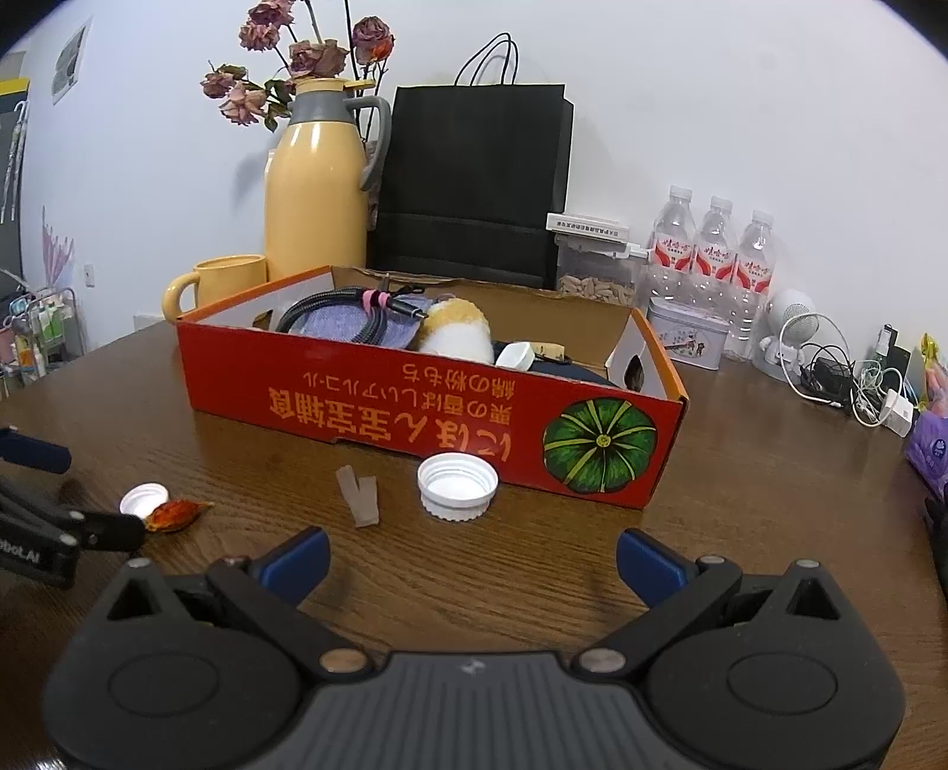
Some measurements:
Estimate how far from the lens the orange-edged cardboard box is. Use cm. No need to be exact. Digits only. 22
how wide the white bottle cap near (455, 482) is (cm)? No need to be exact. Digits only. 4
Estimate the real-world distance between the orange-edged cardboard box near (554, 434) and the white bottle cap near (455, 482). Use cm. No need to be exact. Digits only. 6
